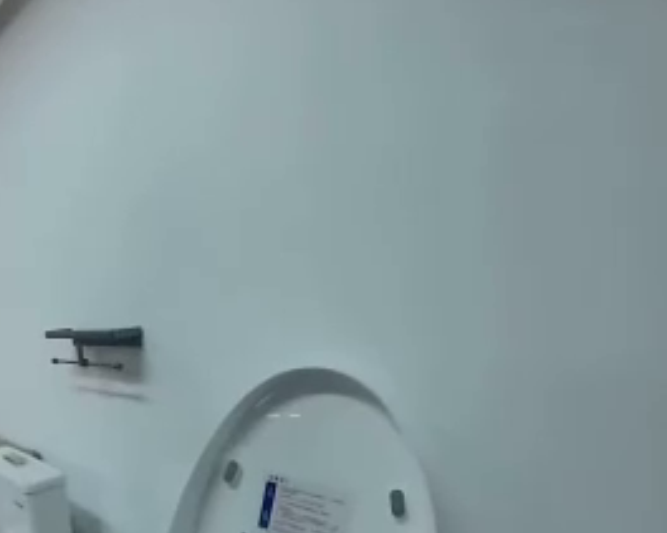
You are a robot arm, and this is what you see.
Query: Can you tell how far the spot at column 180, row 526 is from the camera, in meters?
Result: Looks like 0.512 metres.
Query: does the spot at column 445, row 185 exceed 0.3 metres in distance from the camera
True or false?
Result: true
Query: How far from the camera would you say the spot at column 49, row 200 is, in meters?
Result: It's 1.024 metres away.
